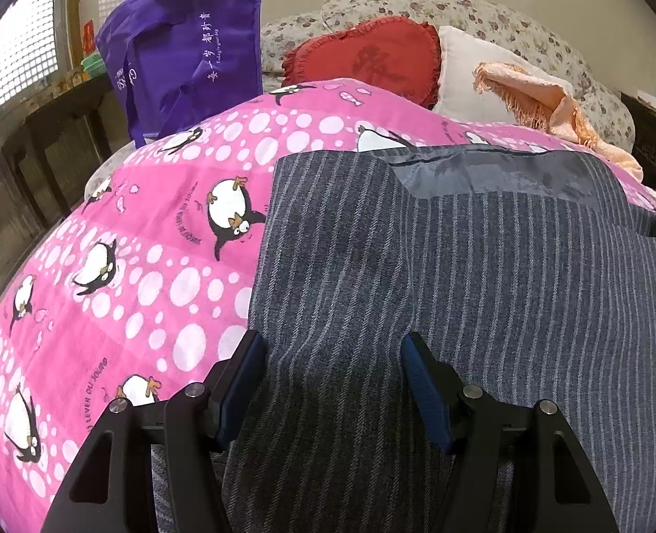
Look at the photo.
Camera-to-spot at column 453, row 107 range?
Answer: ~51.6 cm
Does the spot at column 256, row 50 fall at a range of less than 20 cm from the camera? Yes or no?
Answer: no
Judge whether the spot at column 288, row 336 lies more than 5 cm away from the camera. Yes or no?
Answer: yes
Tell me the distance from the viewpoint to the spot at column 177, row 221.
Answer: ~16.8 cm
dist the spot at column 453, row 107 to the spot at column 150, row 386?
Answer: ~70.3 cm
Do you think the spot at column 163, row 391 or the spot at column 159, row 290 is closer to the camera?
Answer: the spot at column 163, row 391
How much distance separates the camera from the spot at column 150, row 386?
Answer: ~10.7 cm
